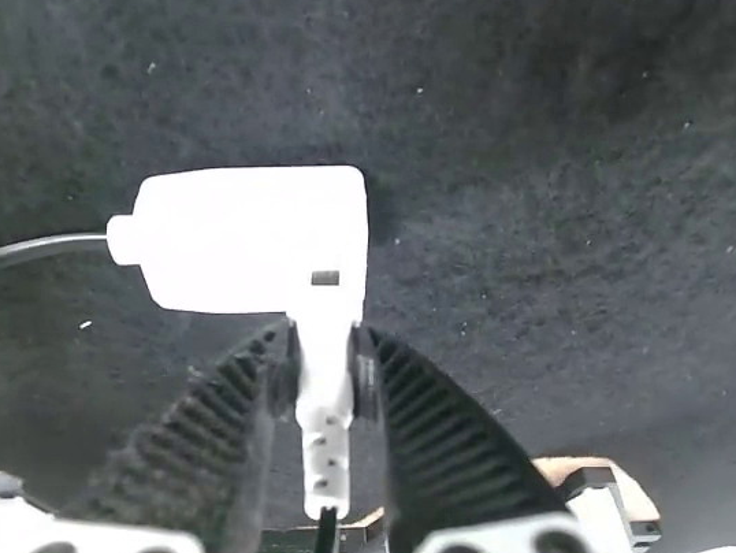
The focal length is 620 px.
[request] The point at [665, 492] or the point at [313, 89]: which one is farther away from the camera?
[a] the point at [313, 89]
[b] the point at [665, 492]
[reply] [b]
[request] What's the depth of the white block at [252, 238] in this frame?
[a] 22.6 cm
[b] 13.1 cm
[c] 7.6 cm
[reply] [b]
[request] What's the z-distance of the white plug at [324, 403] from the camera?
[a] 23.0 cm
[b] 11.9 cm
[c] 6.2 cm
[reply] [b]
[request] Estimate the distance that separates the white plug at [324, 403] and the white block at [252, 238].
[a] 1.3 cm
[b] 3.8 cm
[c] 6.4 cm
[d] 2.2 cm
[reply] [b]
[request] what is distance of the point at [602, 127] to the camera
[a] 13.6 cm
[b] 22.4 cm
[reply] [a]
[request] Determine the distance from the point at [602, 127] to the point at [658, 106].
[reply] 1.2 cm
